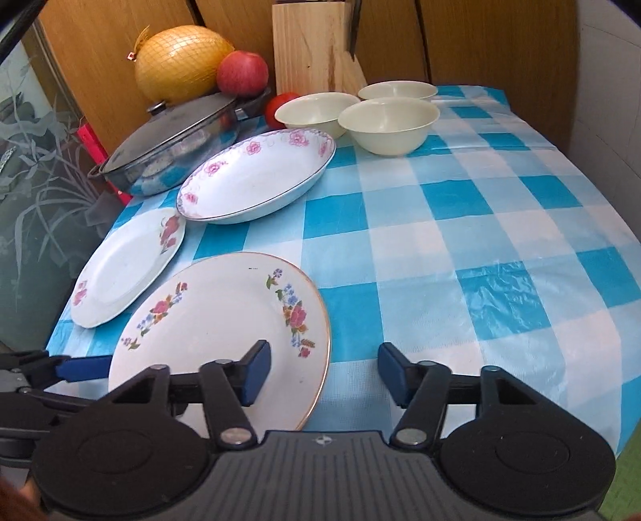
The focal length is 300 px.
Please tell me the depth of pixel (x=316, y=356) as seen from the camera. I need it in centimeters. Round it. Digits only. 16
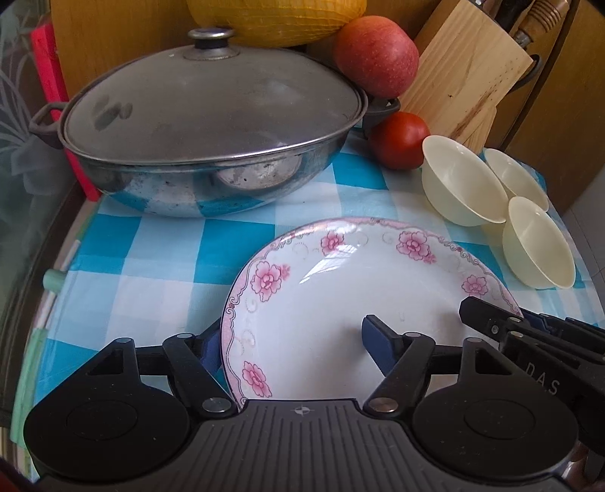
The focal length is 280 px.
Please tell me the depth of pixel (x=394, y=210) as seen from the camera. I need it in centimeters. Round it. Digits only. 26
